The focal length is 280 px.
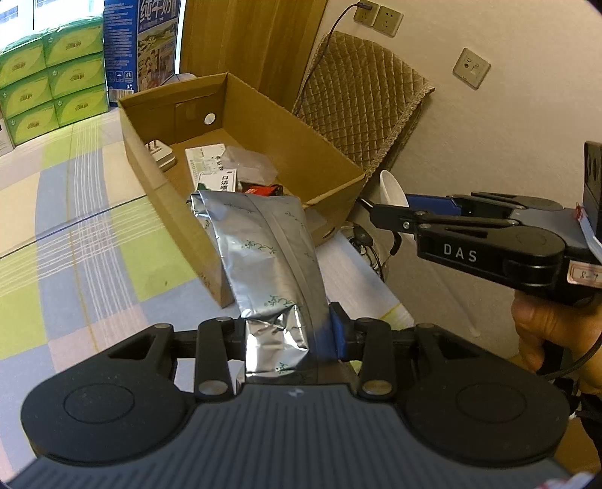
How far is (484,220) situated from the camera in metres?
0.140

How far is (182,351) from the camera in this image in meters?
0.091

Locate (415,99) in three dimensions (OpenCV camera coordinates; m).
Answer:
(0.318, -0.371, 0.632)

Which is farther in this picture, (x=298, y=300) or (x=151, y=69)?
(x=151, y=69)

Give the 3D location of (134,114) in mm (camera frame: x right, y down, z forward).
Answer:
(-265, -206, 375)

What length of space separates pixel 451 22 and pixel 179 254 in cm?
83.6

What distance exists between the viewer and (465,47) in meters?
0.502

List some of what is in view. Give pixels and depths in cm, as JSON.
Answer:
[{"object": "spoon", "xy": [391, 188], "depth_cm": 22.1}, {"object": "silver foil pouch", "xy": [263, 260], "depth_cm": 12.1}, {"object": "checked tablecloth", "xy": [75, 226], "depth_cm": 33.8}, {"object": "open cardboard box", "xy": [331, 158], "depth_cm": 37.2}]

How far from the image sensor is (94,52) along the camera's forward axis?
369 millimetres

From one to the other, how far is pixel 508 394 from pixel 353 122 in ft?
2.891

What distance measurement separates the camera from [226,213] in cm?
13.2

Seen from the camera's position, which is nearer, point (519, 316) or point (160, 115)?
point (519, 316)

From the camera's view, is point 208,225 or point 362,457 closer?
point 362,457

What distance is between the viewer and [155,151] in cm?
41.9

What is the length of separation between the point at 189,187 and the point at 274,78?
708mm

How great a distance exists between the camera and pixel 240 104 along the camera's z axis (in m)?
0.468

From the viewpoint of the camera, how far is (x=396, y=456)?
38 millimetres

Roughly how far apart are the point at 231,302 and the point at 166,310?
0.083m
